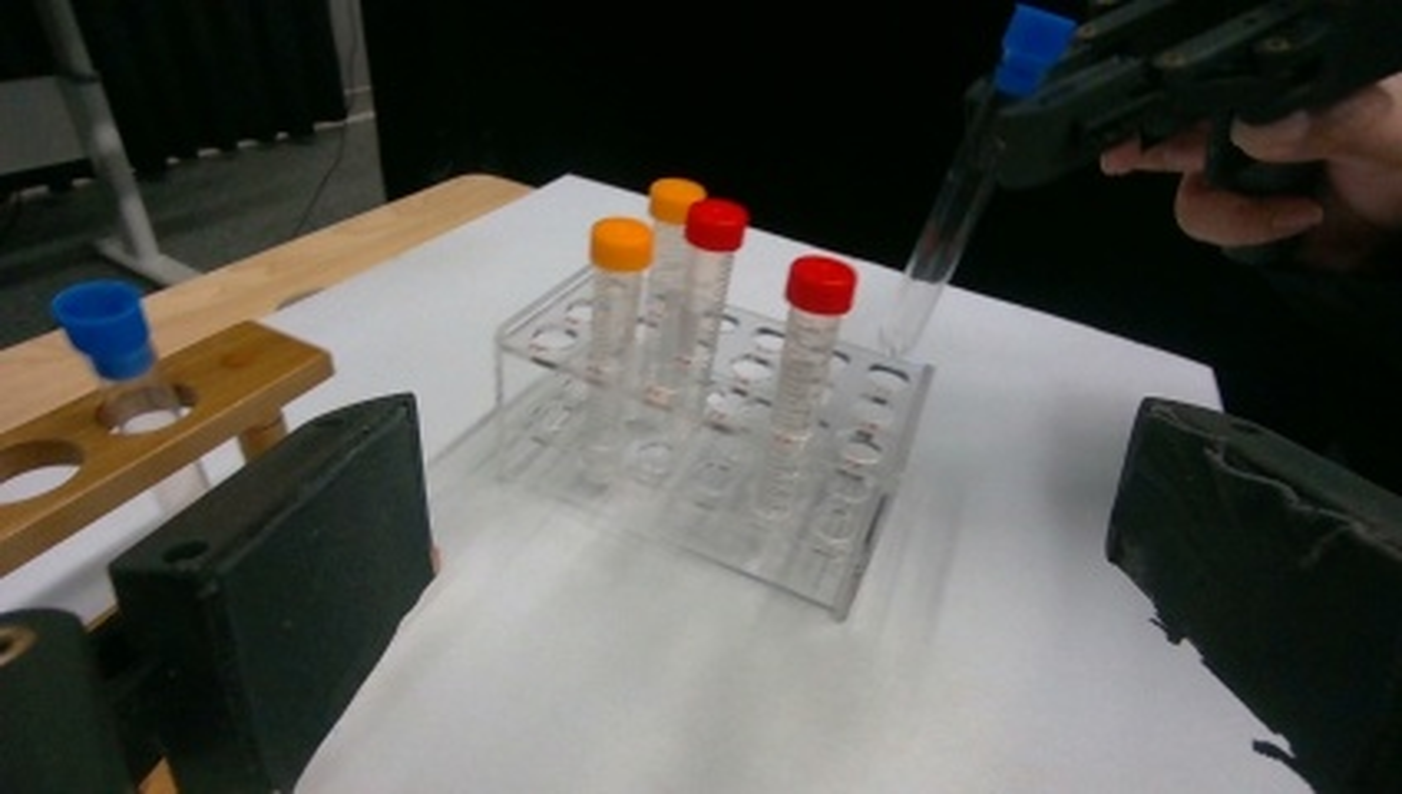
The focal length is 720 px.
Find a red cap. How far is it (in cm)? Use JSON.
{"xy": [821, 289], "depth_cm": 21.2}
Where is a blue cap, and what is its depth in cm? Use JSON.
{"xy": [100, 315], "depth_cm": 16.4}
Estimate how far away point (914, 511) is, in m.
0.324
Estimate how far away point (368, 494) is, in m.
0.074
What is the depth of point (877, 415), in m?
0.259
